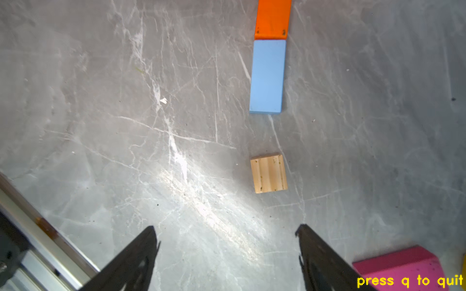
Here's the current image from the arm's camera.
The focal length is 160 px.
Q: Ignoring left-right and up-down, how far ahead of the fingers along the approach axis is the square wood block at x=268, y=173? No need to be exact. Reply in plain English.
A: The approach-axis offset between the TCP and the square wood block at x=268, y=173 is 6 centimeters.
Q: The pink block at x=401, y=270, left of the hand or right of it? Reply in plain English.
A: To line up with the pink block at x=401, y=270, the gripper must shift right.
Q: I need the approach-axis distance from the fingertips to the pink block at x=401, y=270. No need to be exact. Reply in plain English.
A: Along the tool axis, the pink block at x=401, y=270 sits beyond the tool tip by 2 centimeters.
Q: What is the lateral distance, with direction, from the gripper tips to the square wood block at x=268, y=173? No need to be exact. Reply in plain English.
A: Measured sideways from the fingers, the position of the square wood block at x=268, y=173 is 4 centimeters right.
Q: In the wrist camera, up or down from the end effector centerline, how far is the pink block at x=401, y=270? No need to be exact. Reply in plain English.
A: For the arm to point straight at the pink block at x=401, y=270, its up/down shift in the gripper's own frame is 7 centimeters down.
